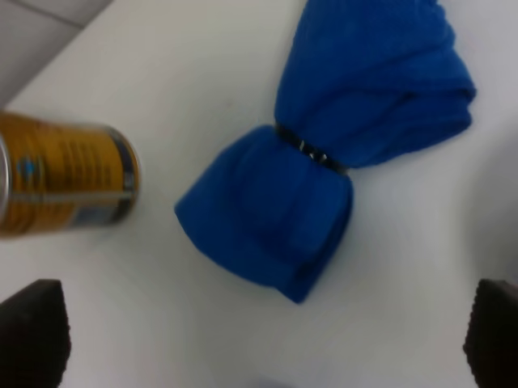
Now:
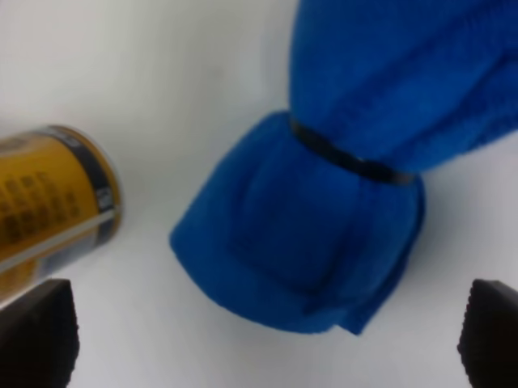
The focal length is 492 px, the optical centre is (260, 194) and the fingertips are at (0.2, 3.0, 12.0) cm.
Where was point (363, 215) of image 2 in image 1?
[310, 187]
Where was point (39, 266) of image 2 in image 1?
[74, 214]
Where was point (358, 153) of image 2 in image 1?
[311, 140]
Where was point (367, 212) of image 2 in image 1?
[313, 185]
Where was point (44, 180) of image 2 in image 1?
[94, 151]
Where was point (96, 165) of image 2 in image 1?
[128, 157]
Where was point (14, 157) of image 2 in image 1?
[77, 130]
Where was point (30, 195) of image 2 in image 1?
[83, 156]
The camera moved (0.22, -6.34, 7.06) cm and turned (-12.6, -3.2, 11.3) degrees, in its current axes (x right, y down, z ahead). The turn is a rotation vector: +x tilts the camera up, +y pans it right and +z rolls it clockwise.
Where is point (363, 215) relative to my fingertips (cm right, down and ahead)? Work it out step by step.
Match in image 1: (310, 187)
Lens distortion: small
Corrected for the turn = (310, 187) rotated by (12.6, 3.2, -11.3) degrees = (326, 64)
Disparity in y = 64 - 215 = -151 px
Pixels from centre = 64 - 194 = -130 px
Depth = (focal length · move down - pixels from centre · move ahead) / disparity = (492 · (-6.34) - (-130) · 7.06) / (-151) = (-3119.28 - (-917.8)) / (-151) = -2201.48 / (-151) = 14.6 cm
Right of the camera = (x - centre x) · depth / focal length = (363 - 260) · 14.6 / 492 = 3.1 cm
Down from the camera = (y - centre y) · depth / focal length = (215 - 194) · 14.6 / 492 = 0.6 cm
From the fingertips = (right, down, depth) - fingertips = (3.1, 0.6, 14.6) - (0.2, 3.0, 12.0) = (2.9, -2.4, 2.6) cm
If I closed now, would that point be between the fingertips? no
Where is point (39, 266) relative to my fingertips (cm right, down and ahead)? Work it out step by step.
Match in image 1: (74, 214)
Lens distortion: small
Corrected for the turn = (74, 214) rotated by (12.6, 3.2, -11.3) degrees = (100, 140)
Disparity in y = 140 - 266 = -126 px
Pixels from centre = 140 - 194 = -54 px
Depth = (focal length · move down - pixels from centre · move ahead) / disparity = (492 · (-6.34) - (-54) · 7.06) / (-126) = (-3119.28 - (-381.24)) / (-126) = -2738.04 / (-126) = 21.7 cm
Right of the camera = (x - centre x) · depth / focal length = (39 - 260) · 21.7 / 492 = -9.7 cm
Down from the camera = (y - centre y) · depth / focal length = (266 - 194) · 21.7 / 492 = 3.2 cm
From the fingertips = (right, down, depth) - fingertips = (-9.7, 3.2, 21.7) - (0.2, 3.0, 12.0) = (-9.9, 0.2, 9.7) cm
If I closed now, would that point be between the fingertips? no
